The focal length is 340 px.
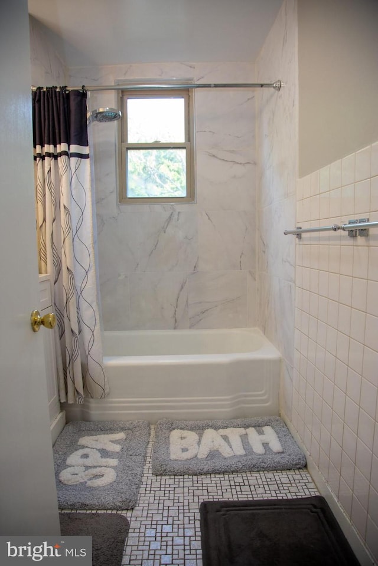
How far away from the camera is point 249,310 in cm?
286

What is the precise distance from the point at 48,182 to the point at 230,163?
56.0 inches

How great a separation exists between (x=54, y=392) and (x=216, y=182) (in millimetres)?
1939

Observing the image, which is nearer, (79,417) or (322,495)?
(322,495)

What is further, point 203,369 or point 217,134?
point 217,134

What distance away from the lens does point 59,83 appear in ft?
8.29

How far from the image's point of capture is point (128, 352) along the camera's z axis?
9.17 feet

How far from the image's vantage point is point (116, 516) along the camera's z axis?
1448mm

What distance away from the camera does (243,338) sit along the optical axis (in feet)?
9.12

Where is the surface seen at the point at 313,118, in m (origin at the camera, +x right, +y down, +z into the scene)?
(0.64, -0.85, 1.74)

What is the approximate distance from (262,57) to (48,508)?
114 inches

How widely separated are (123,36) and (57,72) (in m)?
0.59

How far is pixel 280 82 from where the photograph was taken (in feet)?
6.81

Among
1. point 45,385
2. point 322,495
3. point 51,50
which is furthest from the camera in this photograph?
point 51,50

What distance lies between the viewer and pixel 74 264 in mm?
2053

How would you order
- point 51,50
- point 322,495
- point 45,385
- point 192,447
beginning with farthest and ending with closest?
point 51,50, point 192,447, point 322,495, point 45,385

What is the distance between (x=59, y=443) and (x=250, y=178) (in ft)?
7.57

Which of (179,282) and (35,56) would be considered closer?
(35,56)

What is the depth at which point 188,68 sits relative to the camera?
2.67 m

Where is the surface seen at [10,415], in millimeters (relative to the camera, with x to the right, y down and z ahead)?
(-442, 329, 834)

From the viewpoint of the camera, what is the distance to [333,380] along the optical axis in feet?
4.67

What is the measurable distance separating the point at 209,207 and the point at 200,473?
6.25 feet

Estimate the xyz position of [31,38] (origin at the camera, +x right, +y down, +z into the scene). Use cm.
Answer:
(-98, -151, 208)
